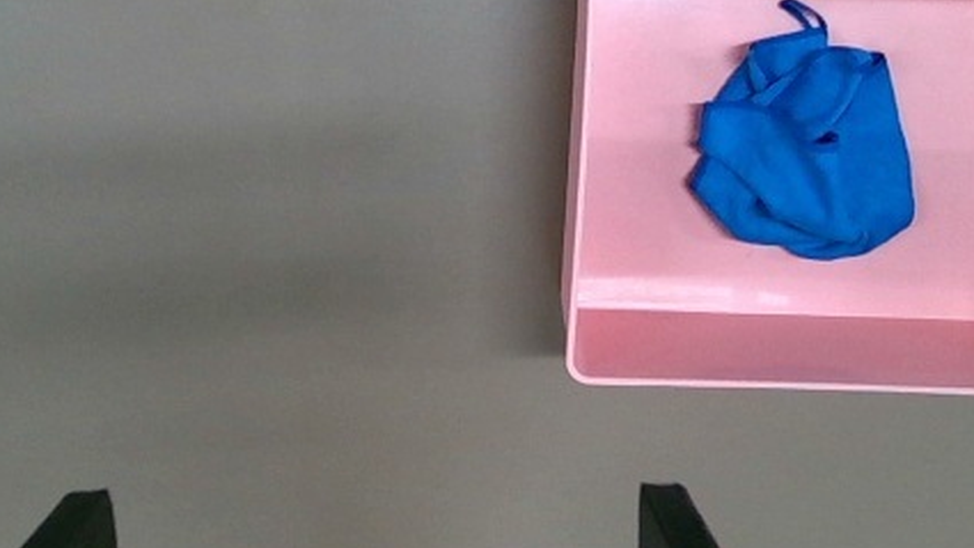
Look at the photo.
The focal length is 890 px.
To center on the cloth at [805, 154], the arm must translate right.
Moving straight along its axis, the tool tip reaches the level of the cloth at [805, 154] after 0.376 metres.
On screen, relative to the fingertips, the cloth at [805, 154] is higher.
